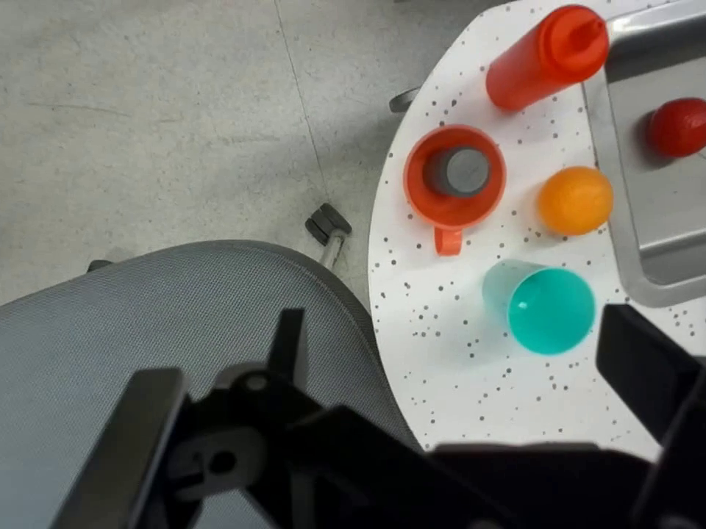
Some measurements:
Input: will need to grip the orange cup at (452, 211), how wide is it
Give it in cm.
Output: 5.8 cm
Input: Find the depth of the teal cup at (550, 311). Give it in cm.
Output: 29.4 cm
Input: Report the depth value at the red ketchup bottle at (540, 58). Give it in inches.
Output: 9.9 in
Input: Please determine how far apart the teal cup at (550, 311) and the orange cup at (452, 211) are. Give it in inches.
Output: 3.0 in
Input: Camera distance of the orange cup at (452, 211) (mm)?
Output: 309 mm
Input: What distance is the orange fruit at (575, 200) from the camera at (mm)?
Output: 312 mm
